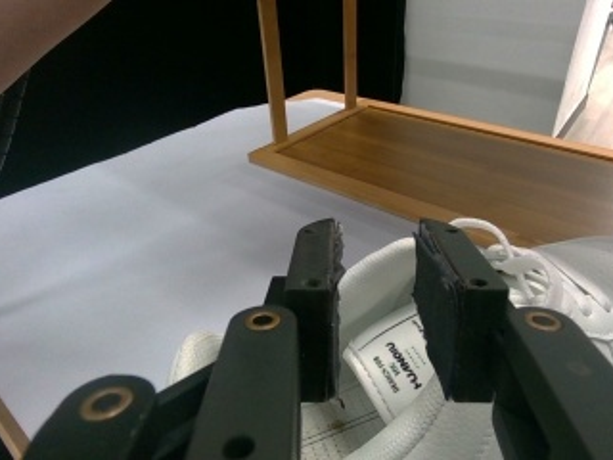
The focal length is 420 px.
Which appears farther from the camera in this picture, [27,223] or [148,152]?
[148,152]

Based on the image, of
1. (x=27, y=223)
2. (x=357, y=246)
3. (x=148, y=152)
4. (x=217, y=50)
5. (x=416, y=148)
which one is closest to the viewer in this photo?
(x=357, y=246)

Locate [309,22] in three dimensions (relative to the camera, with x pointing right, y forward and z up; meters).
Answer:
(0.015, 1.627, 0.813)

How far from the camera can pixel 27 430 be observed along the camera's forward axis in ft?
0.778

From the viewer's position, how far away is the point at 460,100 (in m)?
1.929

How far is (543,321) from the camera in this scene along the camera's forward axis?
6.9 cm

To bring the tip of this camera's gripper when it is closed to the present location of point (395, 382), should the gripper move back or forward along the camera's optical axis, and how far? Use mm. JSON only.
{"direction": "forward", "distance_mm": 46}

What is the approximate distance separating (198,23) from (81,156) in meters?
0.535

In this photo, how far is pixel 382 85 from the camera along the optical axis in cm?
205.9

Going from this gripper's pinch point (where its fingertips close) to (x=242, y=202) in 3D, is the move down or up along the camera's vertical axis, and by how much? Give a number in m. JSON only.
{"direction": "up", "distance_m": 0.035}

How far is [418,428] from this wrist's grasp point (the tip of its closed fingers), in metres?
0.054

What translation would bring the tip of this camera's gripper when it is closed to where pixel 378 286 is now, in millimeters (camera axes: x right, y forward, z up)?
(11, 57, -15)

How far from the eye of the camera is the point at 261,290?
12.07 inches

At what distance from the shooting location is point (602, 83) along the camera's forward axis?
2556 mm

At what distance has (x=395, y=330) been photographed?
17.1 centimetres

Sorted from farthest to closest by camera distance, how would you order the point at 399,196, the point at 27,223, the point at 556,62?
the point at 556,62 → the point at 27,223 → the point at 399,196

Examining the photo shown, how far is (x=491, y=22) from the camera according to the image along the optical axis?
168.3cm

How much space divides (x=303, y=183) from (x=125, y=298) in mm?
198

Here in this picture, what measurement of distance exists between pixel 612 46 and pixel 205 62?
3.618 meters

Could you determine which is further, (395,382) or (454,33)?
(454,33)

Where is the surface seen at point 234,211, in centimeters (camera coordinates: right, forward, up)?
(-6.6, 39.6, 1.7)

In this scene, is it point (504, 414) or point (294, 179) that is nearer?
point (504, 414)

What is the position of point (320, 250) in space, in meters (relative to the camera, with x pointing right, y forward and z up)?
(0.004, 0.095, -0.005)

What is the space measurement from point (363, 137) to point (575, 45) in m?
1.559

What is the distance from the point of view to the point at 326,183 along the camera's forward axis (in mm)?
411

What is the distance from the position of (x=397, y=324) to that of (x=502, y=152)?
343 millimetres

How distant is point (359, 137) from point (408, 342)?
370 mm
